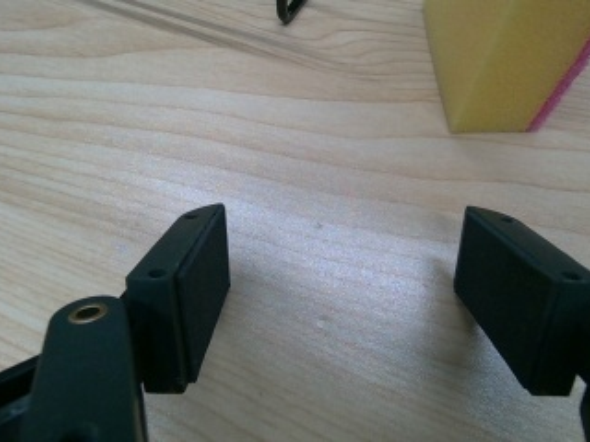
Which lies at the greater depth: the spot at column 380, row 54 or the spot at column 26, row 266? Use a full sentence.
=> Between the spot at column 380, row 54 and the spot at column 26, row 266, the more distant from the lens is the spot at column 380, row 54.
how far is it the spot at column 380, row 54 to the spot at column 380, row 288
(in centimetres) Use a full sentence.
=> The distance of the spot at column 380, row 54 from the spot at column 380, row 288 is about 9.3 centimeters.
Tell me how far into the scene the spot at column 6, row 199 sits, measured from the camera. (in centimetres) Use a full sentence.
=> The distance from the camera to the spot at column 6, row 199 comes out to 12.3 centimeters.
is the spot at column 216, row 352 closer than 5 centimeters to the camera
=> No
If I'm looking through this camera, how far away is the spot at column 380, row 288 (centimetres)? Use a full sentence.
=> The range from the camera to the spot at column 380, row 288 is 10.6 centimeters.
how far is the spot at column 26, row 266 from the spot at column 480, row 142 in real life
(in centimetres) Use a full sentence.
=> A straight line from the spot at column 480, row 142 to the spot at column 26, row 266 would be 14.1 centimeters long.
